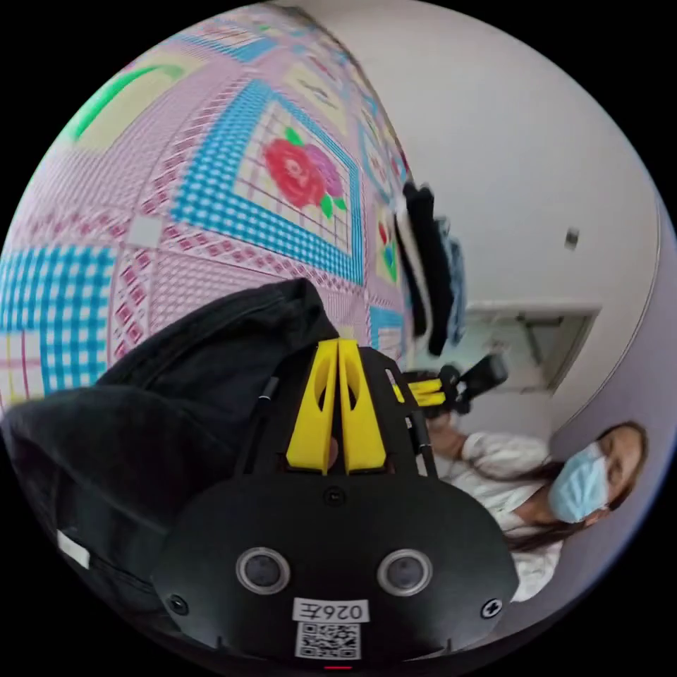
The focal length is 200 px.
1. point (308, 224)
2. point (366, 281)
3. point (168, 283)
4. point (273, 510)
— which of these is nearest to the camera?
point (273, 510)

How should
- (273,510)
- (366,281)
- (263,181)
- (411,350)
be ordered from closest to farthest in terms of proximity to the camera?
(273,510)
(263,181)
(366,281)
(411,350)

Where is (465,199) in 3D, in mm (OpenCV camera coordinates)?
(619, -731, 711)

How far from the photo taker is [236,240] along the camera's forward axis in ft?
0.369

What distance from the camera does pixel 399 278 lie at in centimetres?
48.4

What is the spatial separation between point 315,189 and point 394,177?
0.601 metres

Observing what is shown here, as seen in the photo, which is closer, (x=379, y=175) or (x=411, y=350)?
(x=379, y=175)

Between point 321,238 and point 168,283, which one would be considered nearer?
point 168,283

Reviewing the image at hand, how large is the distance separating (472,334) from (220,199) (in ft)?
9.015

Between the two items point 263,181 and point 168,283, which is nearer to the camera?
point 168,283

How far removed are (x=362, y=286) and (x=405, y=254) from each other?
31.5 centimetres

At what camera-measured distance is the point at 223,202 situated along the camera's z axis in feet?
0.326

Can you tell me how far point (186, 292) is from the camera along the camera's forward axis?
87 mm

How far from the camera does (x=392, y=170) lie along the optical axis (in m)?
0.543

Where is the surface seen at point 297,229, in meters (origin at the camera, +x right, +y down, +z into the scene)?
(-0.041, -0.109, 0.165)

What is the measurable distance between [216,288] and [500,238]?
1.248 meters

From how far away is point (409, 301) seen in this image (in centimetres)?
59.2

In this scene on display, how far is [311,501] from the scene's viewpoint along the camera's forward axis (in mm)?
45

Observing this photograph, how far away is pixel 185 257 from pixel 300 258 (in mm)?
102

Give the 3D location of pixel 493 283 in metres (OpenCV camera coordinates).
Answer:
(0.906, -0.372, 0.941)

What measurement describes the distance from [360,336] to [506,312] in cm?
125.8

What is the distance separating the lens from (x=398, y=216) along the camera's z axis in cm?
44.8

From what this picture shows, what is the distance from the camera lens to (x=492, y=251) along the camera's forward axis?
0.827 meters
